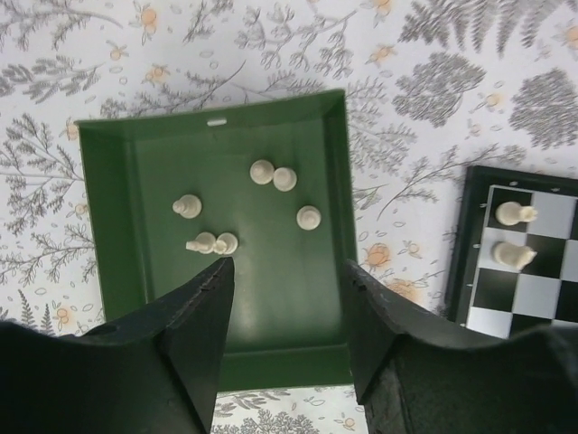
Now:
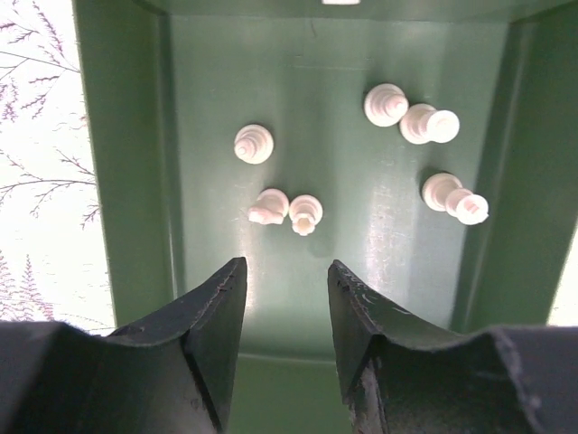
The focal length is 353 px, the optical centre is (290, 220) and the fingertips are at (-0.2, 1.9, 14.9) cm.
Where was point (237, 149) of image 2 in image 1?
[178, 209]
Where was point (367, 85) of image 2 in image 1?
[250, 162]
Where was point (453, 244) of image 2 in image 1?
[327, 248]
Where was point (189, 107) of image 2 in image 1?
[149, 190]
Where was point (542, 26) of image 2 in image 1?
[337, 118]
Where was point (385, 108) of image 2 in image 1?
[261, 173]
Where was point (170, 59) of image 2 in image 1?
[136, 165]
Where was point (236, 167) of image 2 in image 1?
[181, 223]
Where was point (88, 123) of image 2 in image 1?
[88, 208]
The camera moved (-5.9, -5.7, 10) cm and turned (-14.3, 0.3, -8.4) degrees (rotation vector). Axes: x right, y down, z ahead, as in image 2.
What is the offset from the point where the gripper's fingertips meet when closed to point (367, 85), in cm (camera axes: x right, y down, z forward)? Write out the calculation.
Match in image 1: (250, 162)
Lens distortion: small
Without the rotation = (250, 162) rotated by (14.3, -0.3, 8.4) degrees = (261, 60)
Disparity in x = 261 - 367 = -106 px
Pixels from centre = 261 - 290 = -29 px
Depth = (focal length × move right - pixels from centre × move ahead) / disparity = (353 × (-5.9) - (-29) × 10) / (-106) = (-2082.7 - (-290)) / (-106) = -1792.7 / (-106) = 16.9 cm
Right of the camera = (x - centre x) × depth / focal length = (367 - 290) × 16.9 / 353 = 3.7 cm
Down from the camera = (y - centre y) × depth / focal length = (85 - 220) × 16.9 / 353 = -6.5 cm
Offset = (right, down, depth) - fingertips = (3.7, -6.5, 16.9) - (-0.2, 1.9, 14.9) = (3.9, -8.4, 2.0) cm
Between the fingers? no
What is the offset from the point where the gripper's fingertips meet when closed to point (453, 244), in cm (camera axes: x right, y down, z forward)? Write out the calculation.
Match in image 1: (327, 248)
Lens distortion: small
Without the rotation = (327, 248) rotated by (14.3, -0.3, 8.4) degrees = (327, 165)
Disparity in x = 327 - 453 = -126 px
Pixels from centre = 327 - 290 = 37 px
Depth = (focal length × move right - pixels from centre × move ahead) / disparity = (353 × (-5.9) - 37 × 10) / (-126) = (-2082.7 - 370) / (-126) = -2452.7 / (-126) = 19.5 cm
Right of the camera = (x - centre x) × depth / focal length = (453 - 290) × 19.5 / 353 = 9.0 cm
Down from the camera = (y - centre y) × depth / focal length = (244 - 220) × 19.5 / 353 = 1.3 cm
Offset = (right, down, depth) - fingertips = (9.0, 1.3, 19.5) - (-0.2, 1.9, 14.9) = (9.2, -0.6, 4.6) cm
Between the fingers? no
